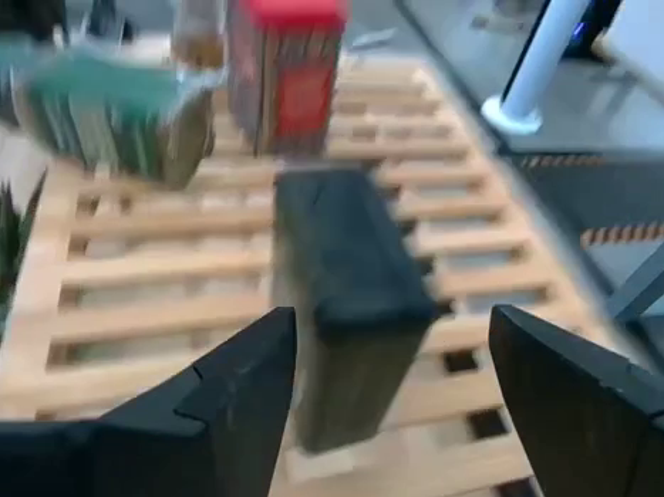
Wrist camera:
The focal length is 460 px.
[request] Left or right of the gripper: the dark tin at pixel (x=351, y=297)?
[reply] Left.
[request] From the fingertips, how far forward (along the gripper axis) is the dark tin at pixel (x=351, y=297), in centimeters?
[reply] 0.6 centimeters.
